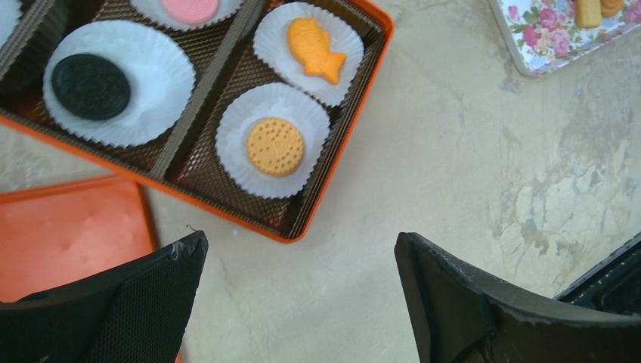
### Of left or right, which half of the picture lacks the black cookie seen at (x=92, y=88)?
Right.

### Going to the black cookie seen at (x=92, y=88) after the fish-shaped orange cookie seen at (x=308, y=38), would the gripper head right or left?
Left.

